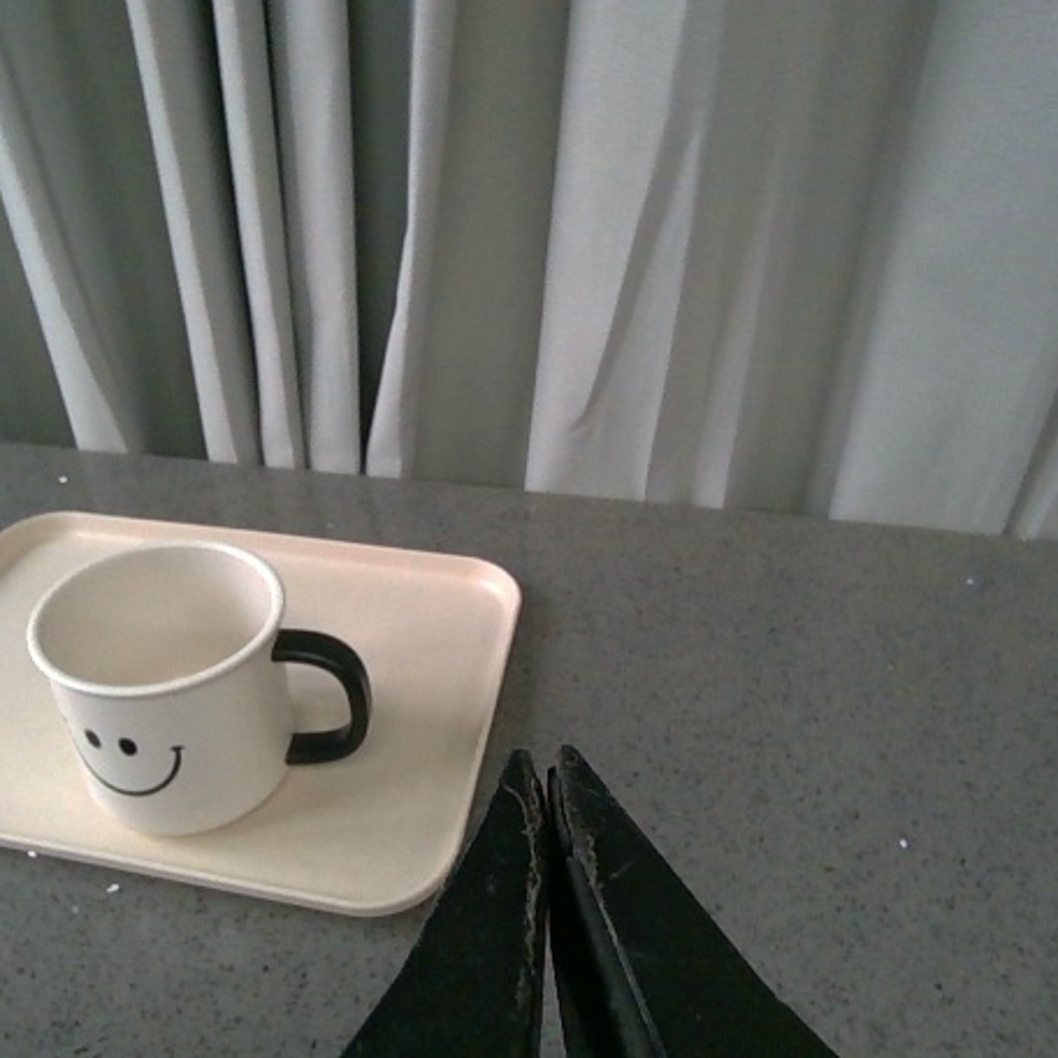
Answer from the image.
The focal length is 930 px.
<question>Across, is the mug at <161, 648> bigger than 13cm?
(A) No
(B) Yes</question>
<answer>A</answer>
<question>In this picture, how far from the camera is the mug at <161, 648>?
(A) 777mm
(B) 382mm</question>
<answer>B</answer>
